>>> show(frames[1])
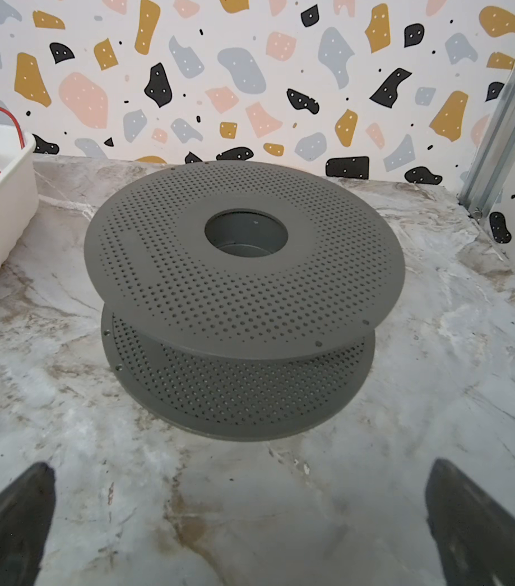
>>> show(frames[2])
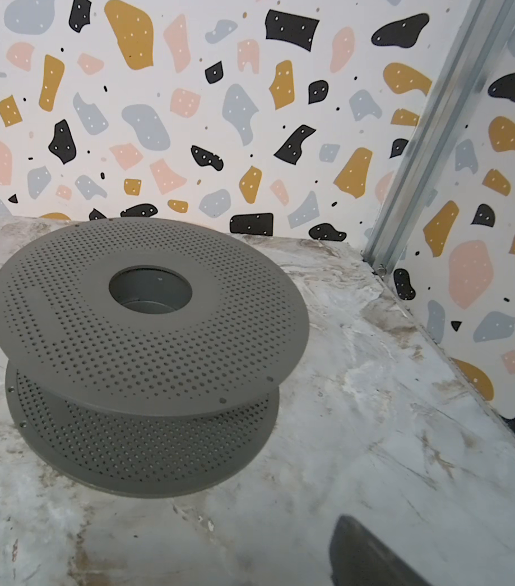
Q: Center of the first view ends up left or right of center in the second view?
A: left
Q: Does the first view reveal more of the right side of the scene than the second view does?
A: no
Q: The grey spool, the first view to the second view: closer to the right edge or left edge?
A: left edge
